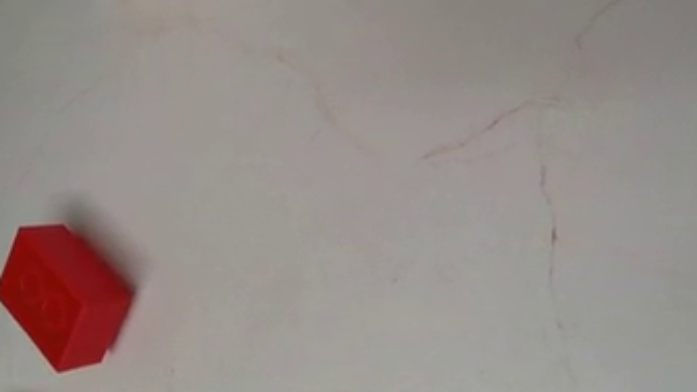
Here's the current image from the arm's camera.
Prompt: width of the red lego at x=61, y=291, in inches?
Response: 2.1 inches

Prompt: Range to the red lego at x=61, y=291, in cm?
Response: 29.3 centimetres

